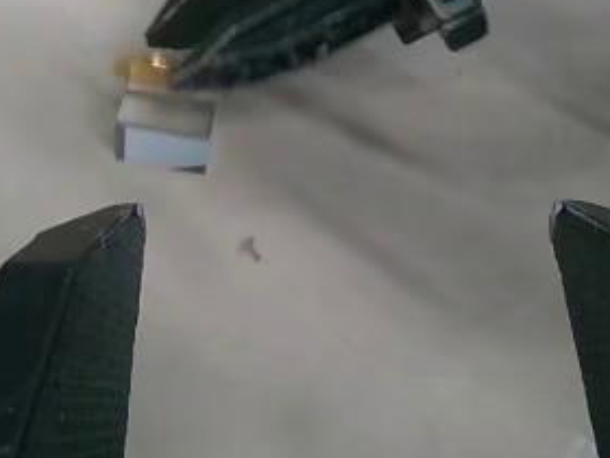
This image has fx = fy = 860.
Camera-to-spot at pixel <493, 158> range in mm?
I'd say 287mm.
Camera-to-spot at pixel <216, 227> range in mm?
I'd say 253mm.
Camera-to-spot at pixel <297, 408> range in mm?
I'd say 224mm.
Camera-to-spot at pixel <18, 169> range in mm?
I'd say 253mm.
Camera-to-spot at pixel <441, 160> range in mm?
I'd say 283mm.
